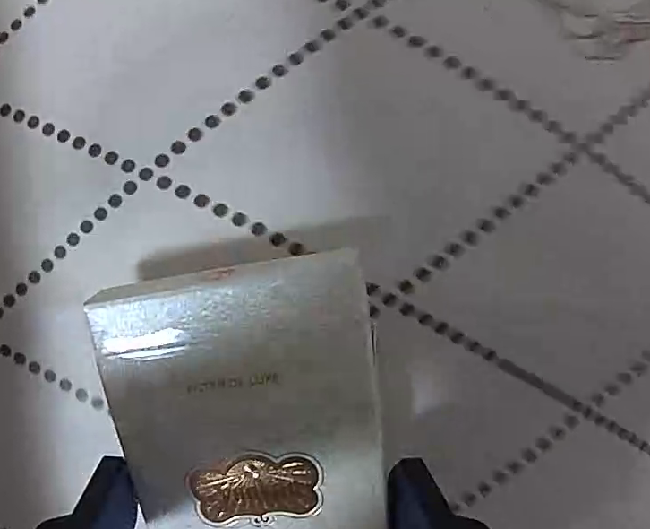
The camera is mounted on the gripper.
The point at (292, 193) lies at roughly 12 centimetres from the camera.
The point at (486, 508) has a depth from the camera of 13 centimetres.
Straight-line distance, the point at (380, 499) to the point at (369, 117): 8 centimetres.
Seen from the camera, the point at (369, 117) lies at a depth of 12 centimetres.
Seen from the camera, the point at (125, 143) lies at a depth of 12 centimetres.
